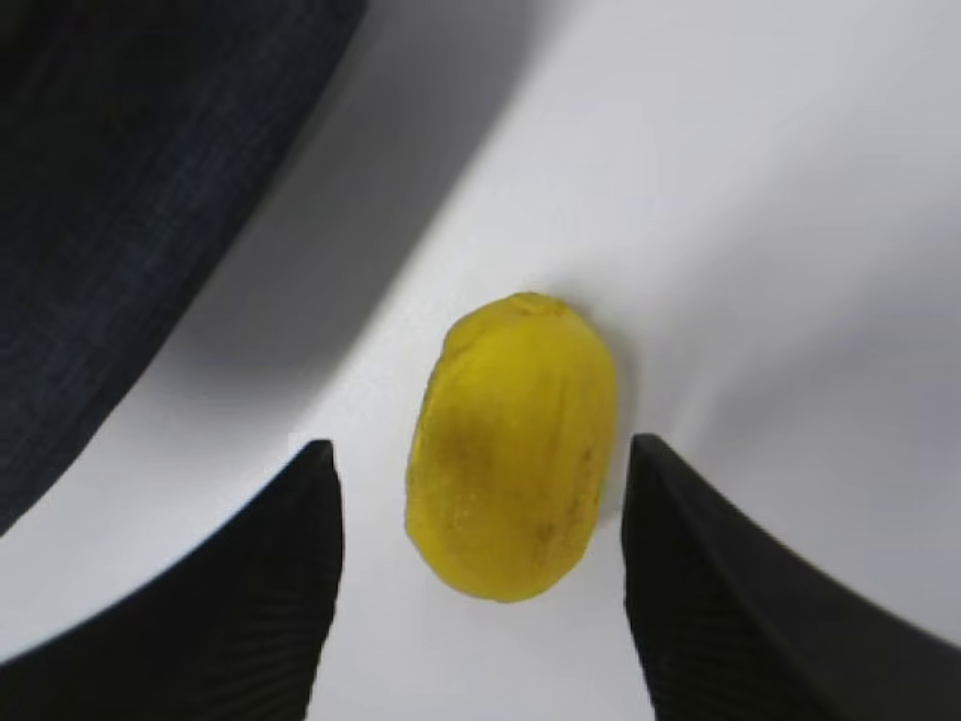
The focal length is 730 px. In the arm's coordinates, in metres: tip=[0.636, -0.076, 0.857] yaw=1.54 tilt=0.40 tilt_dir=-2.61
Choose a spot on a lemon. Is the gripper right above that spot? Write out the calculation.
Lemon: pixel (511, 442)
Where the gripper would land: (507, 442)
Offset right in the picture: about 0.001 m
Offset up in the picture: about 0.000 m
Picture right, in the arm's axes = (cos(yaw), sin(yaw)) = (cos(1.54), sin(1.54)) = (0.031, 1.000)
Picture up, in the arm's axes = (-sin(yaw), cos(yaw)) = (-1.000, 0.031)
Move = offset right * picture right + offset up * picture up = 0.001 * (0.031, 1.000) + 0.000 * (-1.000, 0.031) = (0.000, 0.001) m
Goal = tip + move = (0.636, -0.076) + (0.000, 0.001) = (0.636, -0.075) m
Length of the move = sqrt(0.000^2 + 0.001^2) = 0.001 m
Lined up (within 0.02 m)? 0.001 < 0.02, so yes
